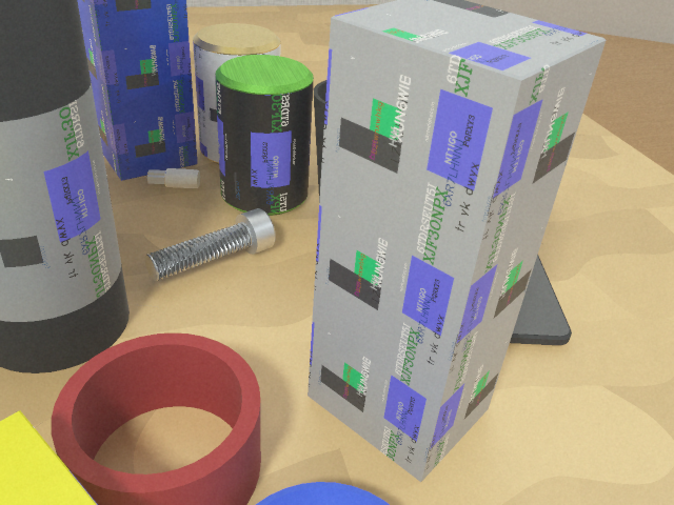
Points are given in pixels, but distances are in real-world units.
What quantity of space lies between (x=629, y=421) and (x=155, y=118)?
41.7 cm

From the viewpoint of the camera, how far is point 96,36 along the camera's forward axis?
0.474m

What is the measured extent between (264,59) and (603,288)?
31.1 centimetres

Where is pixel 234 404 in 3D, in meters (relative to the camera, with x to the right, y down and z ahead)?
(-0.053, 0.079, 0.324)

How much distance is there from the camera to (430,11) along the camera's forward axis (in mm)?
251

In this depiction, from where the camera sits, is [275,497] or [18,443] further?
[275,497]

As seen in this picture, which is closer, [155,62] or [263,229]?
[263,229]

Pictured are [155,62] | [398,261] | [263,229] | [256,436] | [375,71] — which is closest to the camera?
[375,71]

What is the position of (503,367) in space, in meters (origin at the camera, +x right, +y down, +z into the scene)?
(0.104, 0.072, 0.391)

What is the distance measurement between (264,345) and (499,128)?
23.2cm

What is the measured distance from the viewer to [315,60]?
2.682 ft

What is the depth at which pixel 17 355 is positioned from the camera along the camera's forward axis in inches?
13.88

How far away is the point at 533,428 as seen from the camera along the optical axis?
0.354 m

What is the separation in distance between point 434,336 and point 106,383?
0.165m

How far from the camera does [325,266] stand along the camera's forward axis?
0.300 m

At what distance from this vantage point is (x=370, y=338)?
0.984 ft

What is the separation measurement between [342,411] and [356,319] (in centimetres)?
6.9

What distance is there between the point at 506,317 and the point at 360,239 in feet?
0.279

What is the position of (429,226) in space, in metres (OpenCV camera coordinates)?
(0.036, -0.010, 0.246)

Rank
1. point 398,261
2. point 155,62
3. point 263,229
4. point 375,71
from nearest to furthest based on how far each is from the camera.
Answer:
point 375,71 → point 398,261 → point 263,229 → point 155,62

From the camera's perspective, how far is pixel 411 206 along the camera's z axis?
0.248 m

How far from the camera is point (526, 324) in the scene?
16.25 inches

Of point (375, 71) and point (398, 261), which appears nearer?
point (375, 71)
